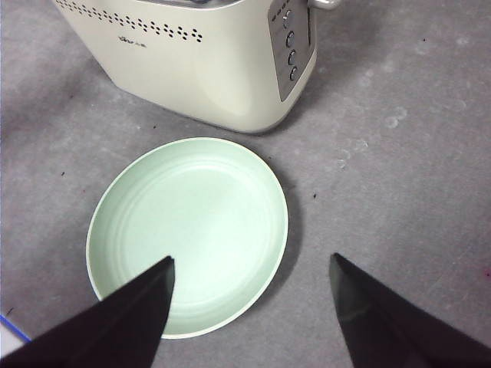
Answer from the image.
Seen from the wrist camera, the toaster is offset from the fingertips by 2.1 centimetres to the left.
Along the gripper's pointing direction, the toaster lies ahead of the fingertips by 20.6 centimetres.
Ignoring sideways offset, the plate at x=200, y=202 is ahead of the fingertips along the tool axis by 23.1 centimetres.
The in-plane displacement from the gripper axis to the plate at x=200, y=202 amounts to 5.5 centimetres to the left and 8.1 centimetres down.
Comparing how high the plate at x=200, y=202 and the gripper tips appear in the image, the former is higher.
